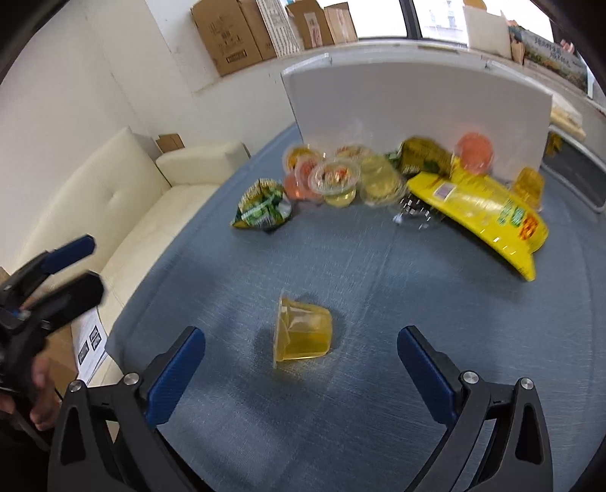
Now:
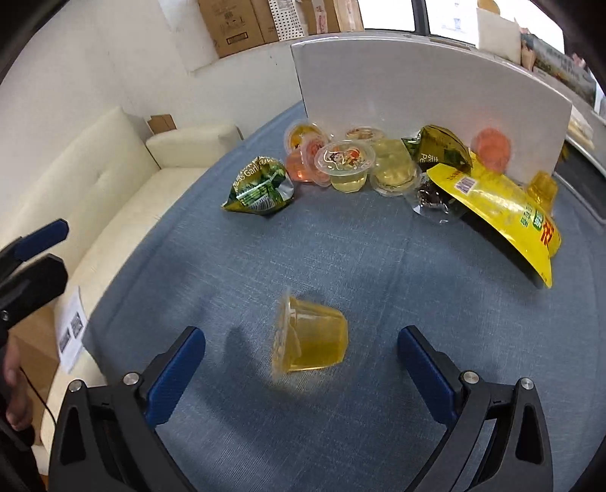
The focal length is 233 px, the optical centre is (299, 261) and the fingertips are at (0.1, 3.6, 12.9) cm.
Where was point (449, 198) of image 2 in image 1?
[429, 206]
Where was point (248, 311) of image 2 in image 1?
[254, 313]
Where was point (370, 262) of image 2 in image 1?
[357, 267]
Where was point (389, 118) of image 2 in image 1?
[377, 133]
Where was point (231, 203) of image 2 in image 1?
[238, 221]
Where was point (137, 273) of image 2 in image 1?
[157, 285]
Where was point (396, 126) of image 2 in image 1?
[383, 140]
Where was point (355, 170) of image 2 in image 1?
[343, 187]
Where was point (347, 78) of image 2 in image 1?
[334, 101]
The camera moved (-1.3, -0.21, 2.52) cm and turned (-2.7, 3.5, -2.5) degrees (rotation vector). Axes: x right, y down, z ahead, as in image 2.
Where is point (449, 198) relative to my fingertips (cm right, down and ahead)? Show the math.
Same point in image 1: (429, 206)
Lens distortion: too large to triangulate
Depth by eye: about 13.8 cm
Right of the camera: about 10.9 cm
Down from the camera: about -4.5 cm
From the fingertips = (right, down, depth) - fingertips = (10.9, -4.5, 13.8) - (0.1, 3.6, 12.9) = (10.8, -8.1, 0.9) cm
Is that point where the fingertips would close? no
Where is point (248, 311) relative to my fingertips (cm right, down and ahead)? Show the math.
Same point in image 1: (254, 313)
Lens distortion: small
With the camera's turn undone = (254, 313) rotated by (2.7, -3.5, 2.5) degrees = (238, 300)
Shift in y = 300 - 311 = -11 px
Pixels from centre = 300 - 261 = 39 px
Depth = (focal length * move down - pixels from centre * move ahead) / shift = (233 * (-0.21) - 39 * 2.52) / (-11) = (-48.93 - 98.28) / (-11) = -147.21 / (-11) = 13.4 cm
Right of the camera = (x - centre x) * depth / focal length = (248 - 299) * 13.4 / 233 = -2.9 cm
Down from the camera = (y - centre y) * depth / focal length = (311 - 261) * 13.4 / 233 = 2.9 cm
From the fingertips = (right, down, depth) - fingertips = (-2.9, 2.9, 13.4) - (0.1, 3.6, 12.9) = (-3.0, -0.7, 0.5) cm
Is that point where the fingertips would close? maybe
